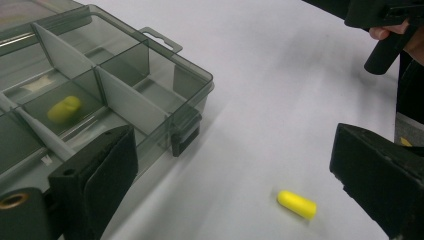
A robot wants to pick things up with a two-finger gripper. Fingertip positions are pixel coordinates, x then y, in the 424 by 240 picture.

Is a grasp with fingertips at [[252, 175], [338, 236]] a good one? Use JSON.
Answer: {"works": true}

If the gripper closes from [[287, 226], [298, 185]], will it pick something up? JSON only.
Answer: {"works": true}

